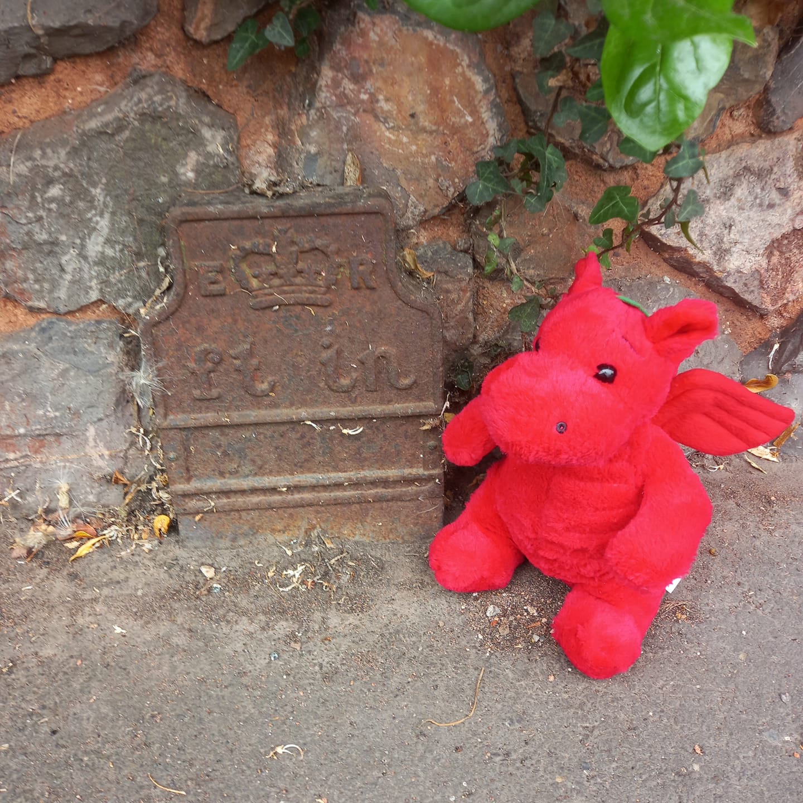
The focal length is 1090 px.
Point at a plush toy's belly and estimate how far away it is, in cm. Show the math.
Position in the image: (567, 514)
Opposite edges: (501, 514), (636, 512)
Apparent span = sqrt((636 - 501)^2 + (514 - 512)^2) = 135 px
Physical span ≈ 8.2 cm
Distance = focal length * physical span / apparent span = 1090 * 8.2 / 135 = 66.2 cm
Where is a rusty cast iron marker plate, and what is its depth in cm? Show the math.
Position in the image: (297, 371)
Opposite edges: (259, 200), (331, 530)
Apparent span = sqrt((331 - 259)^2 + (530 - 200)^2) = 338 px
Physical span ≈ 22.3 cm
Distance = focal length * physical span / apparent span = 1090 * 22.3 / 338 = 71.9 cm
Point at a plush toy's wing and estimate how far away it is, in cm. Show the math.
Position in the image: (719, 414)
Opposite edges: (664, 405), (788, 425)
Apparent span = sqrt((788 - 664)^2 + (425 - 405)^2) = 126 px
Physical span ≈ 7.6 cm
Distance = focal length * physical span / apparent span = 1090 * 7.6 / 126 = 65.7 cm
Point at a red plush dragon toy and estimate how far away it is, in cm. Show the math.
Position in the image: (596, 465)
Opposite edges: (555, 635), (664, 308)
Apparent span = sqrt((664 - 555)^2 + (635 - 308)^2) = 345 px
Physical span ≈ 20.3 cm
Distance = focal length * physical span / apparent span = 1090 * 20.3 / 345 = 64.1 cm
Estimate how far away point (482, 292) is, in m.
0.78
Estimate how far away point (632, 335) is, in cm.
61.8
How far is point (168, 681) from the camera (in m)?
0.66
